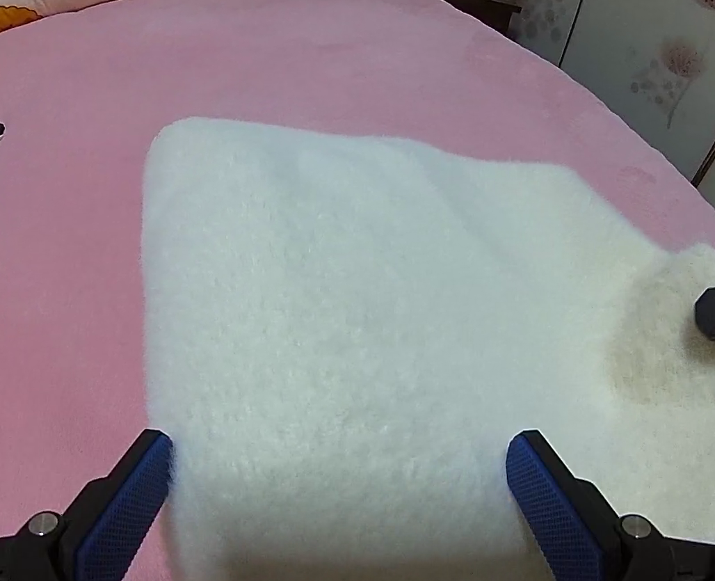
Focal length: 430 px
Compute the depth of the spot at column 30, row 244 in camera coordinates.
23.4 centimetres from the camera.
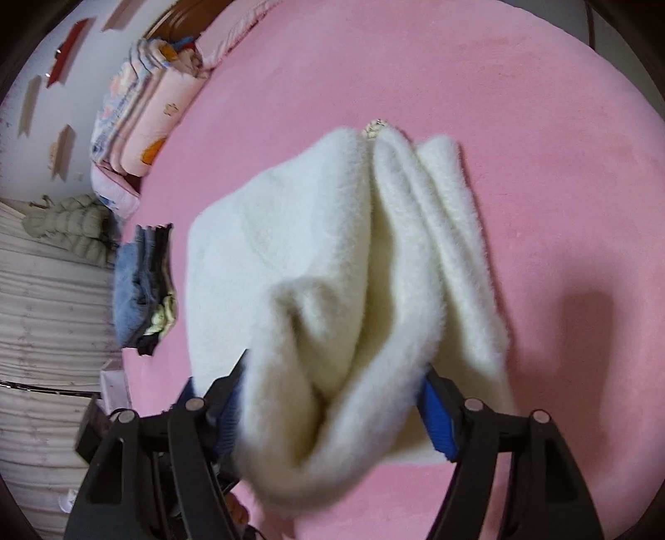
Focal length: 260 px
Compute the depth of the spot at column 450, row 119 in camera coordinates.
17.3 centimetres from the camera.
